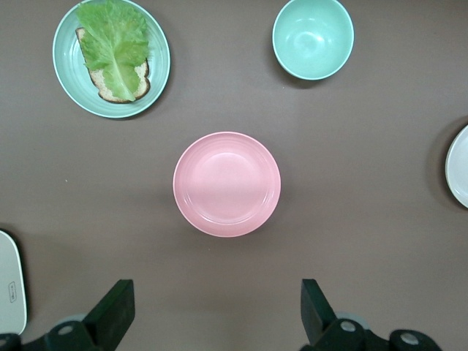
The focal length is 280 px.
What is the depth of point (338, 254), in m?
0.574
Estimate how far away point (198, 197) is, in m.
0.547
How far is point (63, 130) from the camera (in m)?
0.530
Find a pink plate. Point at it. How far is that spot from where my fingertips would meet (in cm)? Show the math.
Where the fingertips would meet: pixel (218, 285), depth ≈ 16.4 cm
Pink plate: pixel (226, 183), depth ≈ 54.6 cm
Ahead = object depth - fingertip depth = 54.6 - 16.4 = 38.2 cm
Right of the fingertips ≈ -0.9 cm
Down from the fingertips ≈ -5.4 cm
Distance = sqrt(ahead^2 + right^2 + down^2) = sqrt(38.2^2 + (-0.9)^2 + (-5.4)^2) = 38.6 cm
